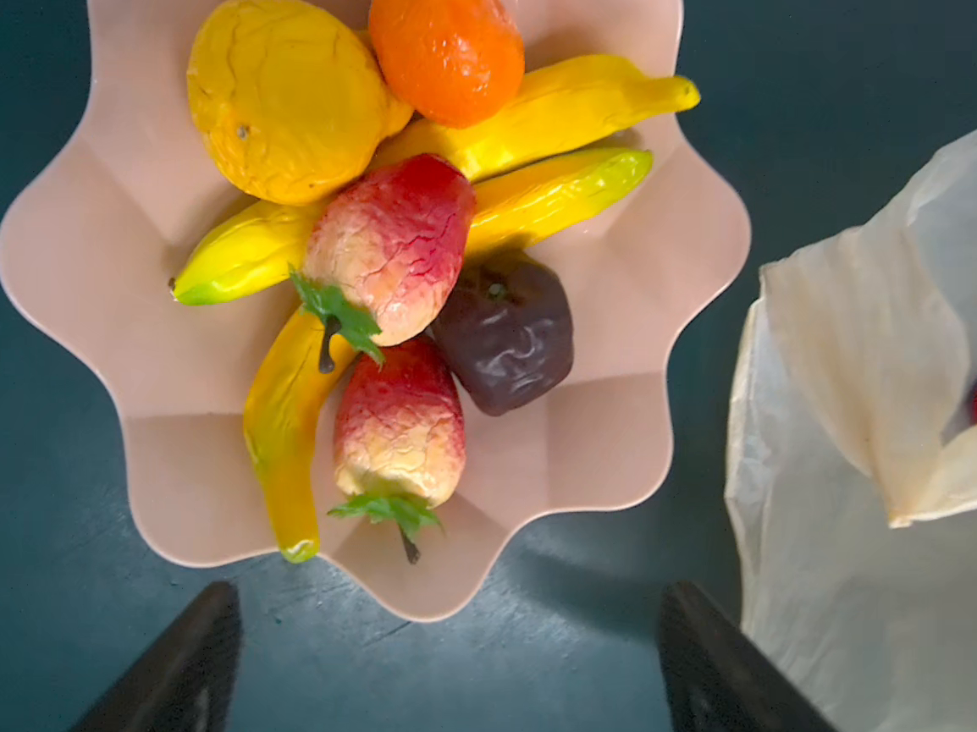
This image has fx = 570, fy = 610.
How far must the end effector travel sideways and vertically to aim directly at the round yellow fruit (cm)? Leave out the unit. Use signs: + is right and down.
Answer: -5.0, -6.4
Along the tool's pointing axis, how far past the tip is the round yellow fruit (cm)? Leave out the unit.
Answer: 11.6
